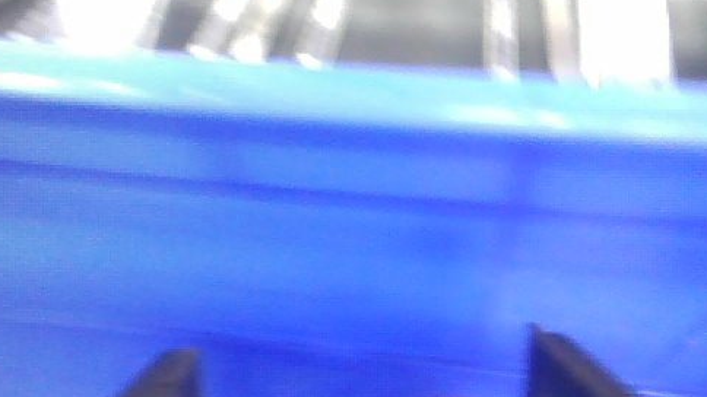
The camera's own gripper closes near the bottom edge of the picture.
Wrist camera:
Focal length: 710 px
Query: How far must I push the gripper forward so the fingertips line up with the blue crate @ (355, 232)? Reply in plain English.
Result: 0.078 metres ahead.
